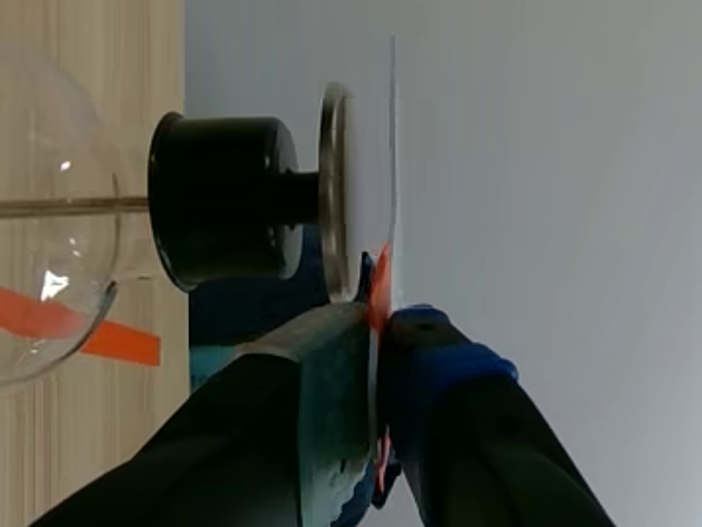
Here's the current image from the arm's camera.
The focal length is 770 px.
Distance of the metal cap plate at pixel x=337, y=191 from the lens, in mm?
158
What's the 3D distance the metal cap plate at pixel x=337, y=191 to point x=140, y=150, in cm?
36.2
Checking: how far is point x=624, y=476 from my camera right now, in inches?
52.9
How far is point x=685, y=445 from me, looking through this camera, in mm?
1284
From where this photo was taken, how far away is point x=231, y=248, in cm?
16.8
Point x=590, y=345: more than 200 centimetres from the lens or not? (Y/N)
N.
